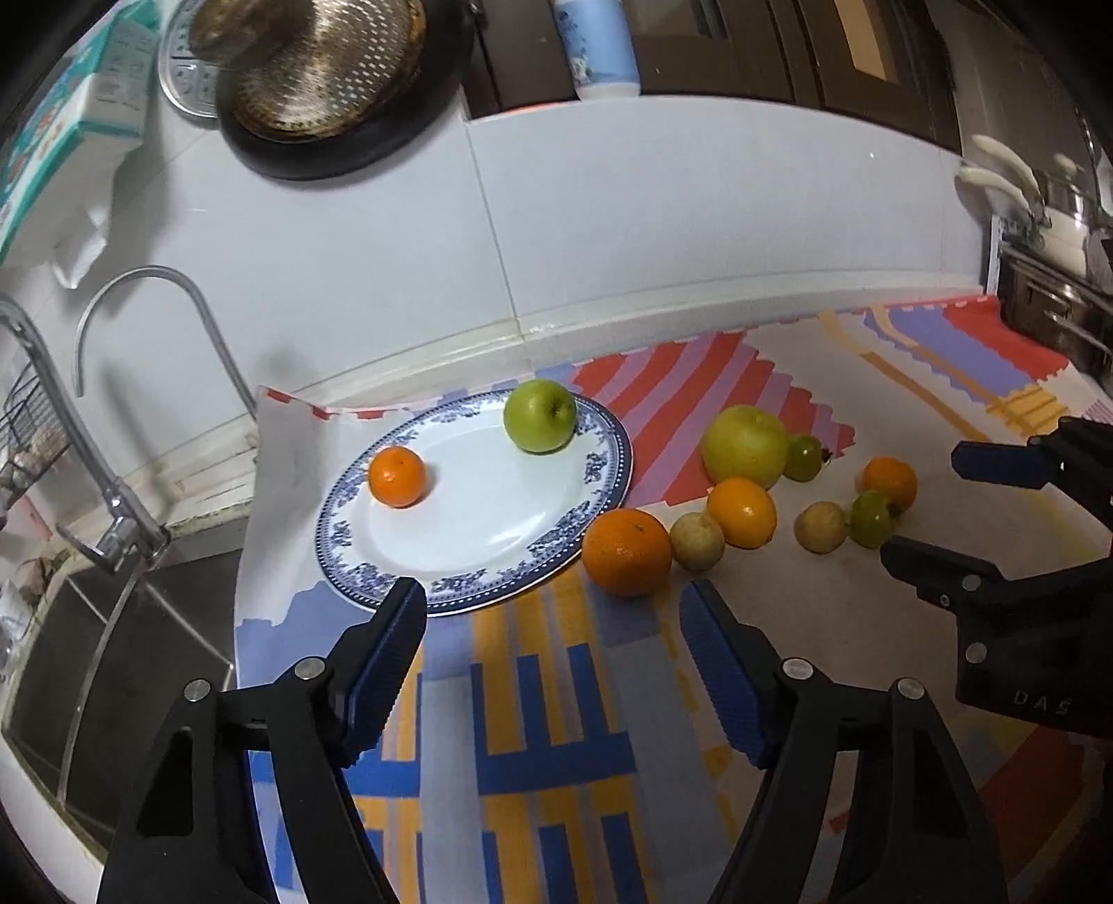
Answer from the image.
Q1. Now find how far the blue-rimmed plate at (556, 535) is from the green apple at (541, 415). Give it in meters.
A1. 0.086 m or so.

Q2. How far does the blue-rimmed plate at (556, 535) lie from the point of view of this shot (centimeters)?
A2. Approximately 22.2 cm.

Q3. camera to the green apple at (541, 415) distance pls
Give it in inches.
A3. Depth: 10.7 in.

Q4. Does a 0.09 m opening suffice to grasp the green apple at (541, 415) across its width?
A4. Yes

